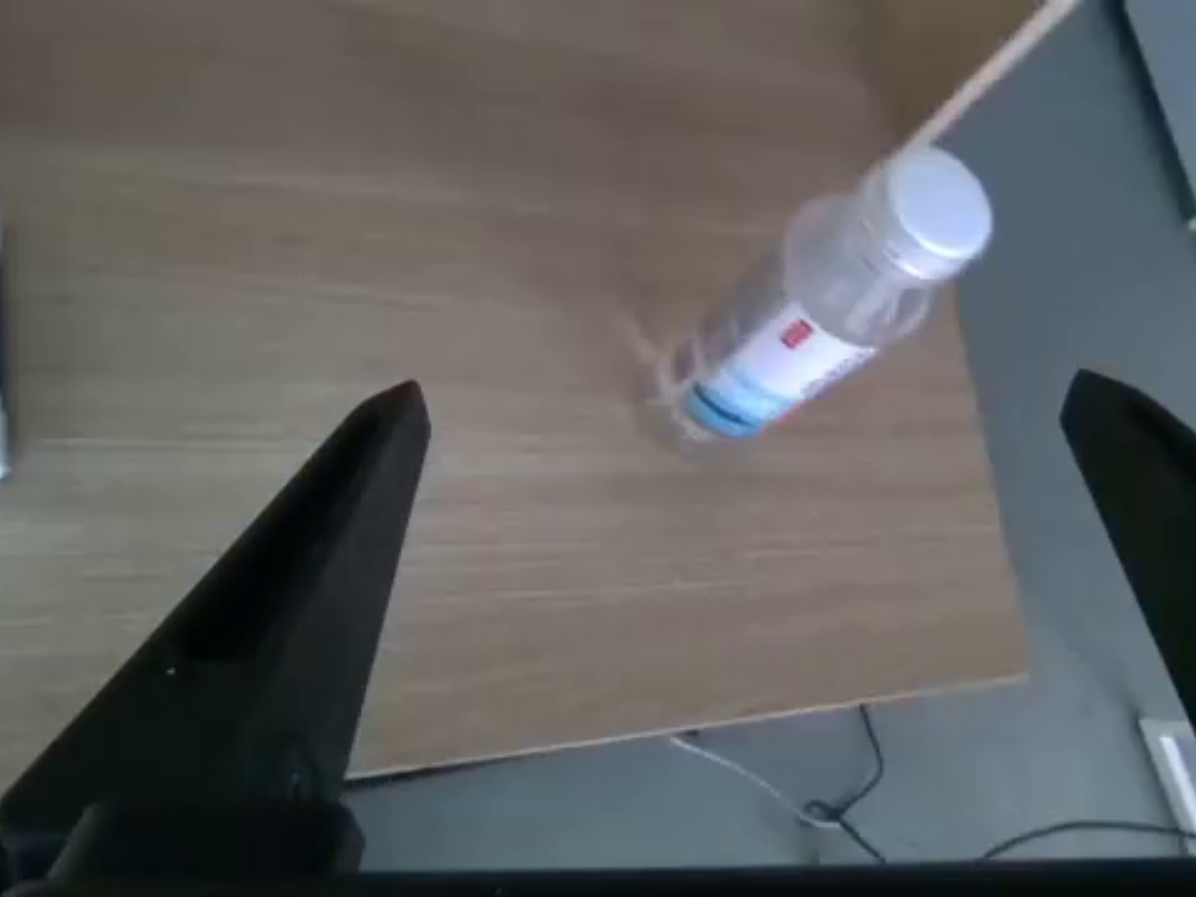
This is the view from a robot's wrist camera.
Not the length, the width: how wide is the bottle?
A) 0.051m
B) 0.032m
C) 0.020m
A) 0.051m
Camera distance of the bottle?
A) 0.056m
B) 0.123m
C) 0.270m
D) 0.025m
C) 0.270m
